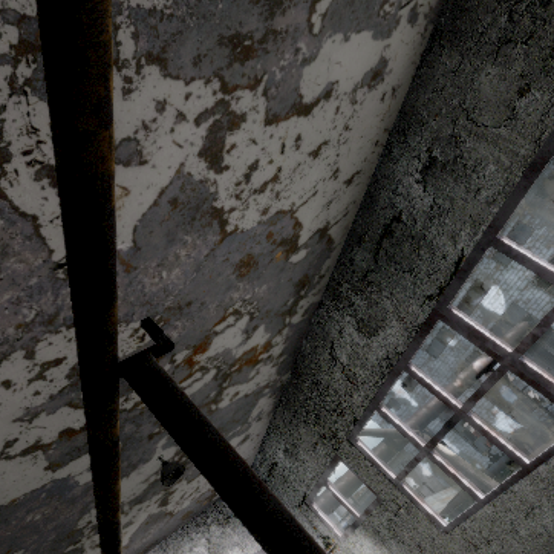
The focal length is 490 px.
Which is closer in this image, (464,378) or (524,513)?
(524,513)

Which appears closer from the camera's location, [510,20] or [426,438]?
[510,20]

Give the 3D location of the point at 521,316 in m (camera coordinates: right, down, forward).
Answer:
(23.11, 4.19, 51.45)

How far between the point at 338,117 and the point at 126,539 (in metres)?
9.71

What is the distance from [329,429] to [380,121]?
652 centimetres

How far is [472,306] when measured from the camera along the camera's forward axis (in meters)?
52.2

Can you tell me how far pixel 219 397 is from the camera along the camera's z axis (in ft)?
29.4

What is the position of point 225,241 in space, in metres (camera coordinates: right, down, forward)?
(-0.67, -0.41, 6.05)

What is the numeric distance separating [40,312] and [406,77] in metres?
5.35

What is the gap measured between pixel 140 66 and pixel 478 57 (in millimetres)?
4280

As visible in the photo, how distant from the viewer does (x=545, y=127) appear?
6162mm

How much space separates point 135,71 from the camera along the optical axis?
3.81 metres

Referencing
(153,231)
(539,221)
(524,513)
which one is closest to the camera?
(153,231)

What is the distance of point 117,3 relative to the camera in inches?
135

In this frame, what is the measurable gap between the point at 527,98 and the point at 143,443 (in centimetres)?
706

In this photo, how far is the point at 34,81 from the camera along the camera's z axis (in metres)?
3.26

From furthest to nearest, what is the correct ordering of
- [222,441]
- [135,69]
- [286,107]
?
[286,107] > [135,69] > [222,441]

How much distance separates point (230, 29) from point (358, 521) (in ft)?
34.9

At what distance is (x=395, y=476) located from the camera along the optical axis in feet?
32.6

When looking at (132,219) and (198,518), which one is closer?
(132,219)

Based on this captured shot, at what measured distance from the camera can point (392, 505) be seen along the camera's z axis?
10152mm

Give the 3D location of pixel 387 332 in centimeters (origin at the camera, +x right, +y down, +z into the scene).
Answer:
(182, 100, 869)

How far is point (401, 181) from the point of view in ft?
24.8
